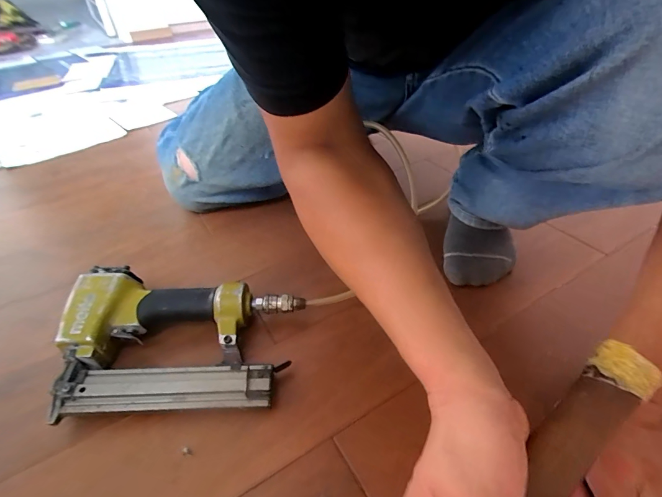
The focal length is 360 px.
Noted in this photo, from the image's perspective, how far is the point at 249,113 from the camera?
0.536 meters

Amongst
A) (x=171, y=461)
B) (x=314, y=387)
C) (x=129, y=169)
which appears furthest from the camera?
(x=129, y=169)

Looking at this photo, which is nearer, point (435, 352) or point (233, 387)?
point (435, 352)

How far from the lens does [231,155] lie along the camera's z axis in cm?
55.7

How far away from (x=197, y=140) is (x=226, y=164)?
54mm

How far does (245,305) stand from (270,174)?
0.244 meters

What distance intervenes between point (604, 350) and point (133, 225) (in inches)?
26.55

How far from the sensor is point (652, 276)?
32.5 centimetres

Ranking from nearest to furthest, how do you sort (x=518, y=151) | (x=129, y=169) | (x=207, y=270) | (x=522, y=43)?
(x=522, y=43) < (x=518, y=151) < (x=207, y=270) < (x=129, y=169)

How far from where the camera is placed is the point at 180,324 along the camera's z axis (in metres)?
0.447

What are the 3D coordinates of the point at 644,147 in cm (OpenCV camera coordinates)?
(16.3, -5.2, 18.9)

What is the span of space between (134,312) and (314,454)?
0.251m

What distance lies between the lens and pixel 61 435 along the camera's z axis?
351 mm

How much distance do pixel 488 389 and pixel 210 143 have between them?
1.597ft

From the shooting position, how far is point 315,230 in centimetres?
31.8

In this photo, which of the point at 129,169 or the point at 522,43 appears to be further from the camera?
the point at 129,169

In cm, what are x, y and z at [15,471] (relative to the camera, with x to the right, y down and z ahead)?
(-28.5, 20.1, 32.9)

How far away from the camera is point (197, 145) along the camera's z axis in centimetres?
55.0

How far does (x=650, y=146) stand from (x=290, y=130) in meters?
0.227

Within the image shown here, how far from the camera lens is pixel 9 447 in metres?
0.343

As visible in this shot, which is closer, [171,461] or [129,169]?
[171,461]

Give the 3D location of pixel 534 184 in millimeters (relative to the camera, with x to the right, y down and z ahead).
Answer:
(197, -62, 354)

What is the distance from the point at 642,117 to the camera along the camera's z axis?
181mm
